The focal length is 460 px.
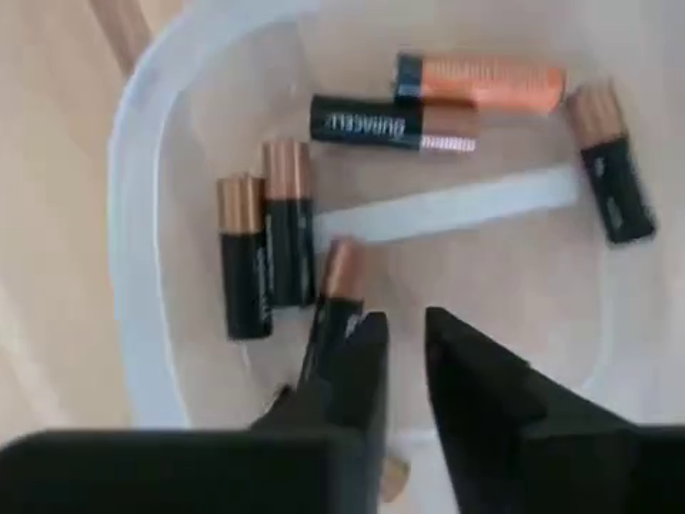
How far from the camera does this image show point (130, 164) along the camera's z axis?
15.7 centimetres

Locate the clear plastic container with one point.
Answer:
(134, 186)

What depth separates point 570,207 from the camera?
0.151 m

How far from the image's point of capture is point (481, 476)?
6.9 centimetres

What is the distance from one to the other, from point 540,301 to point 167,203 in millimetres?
129

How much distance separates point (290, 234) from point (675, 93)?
0.134m

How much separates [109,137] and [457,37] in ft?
0.393

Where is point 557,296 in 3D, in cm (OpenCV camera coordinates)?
(7.2, 1.3, 15.2)

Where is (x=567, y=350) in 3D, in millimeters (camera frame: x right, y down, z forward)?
(76, 32, 153)

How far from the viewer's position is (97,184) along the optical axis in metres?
0.158

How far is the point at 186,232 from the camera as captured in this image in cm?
15.8

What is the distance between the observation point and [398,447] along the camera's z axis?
0.509 ft

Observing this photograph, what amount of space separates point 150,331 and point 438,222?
4.12 inches

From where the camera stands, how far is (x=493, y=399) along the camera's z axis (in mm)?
65

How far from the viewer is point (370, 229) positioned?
0.153 meters
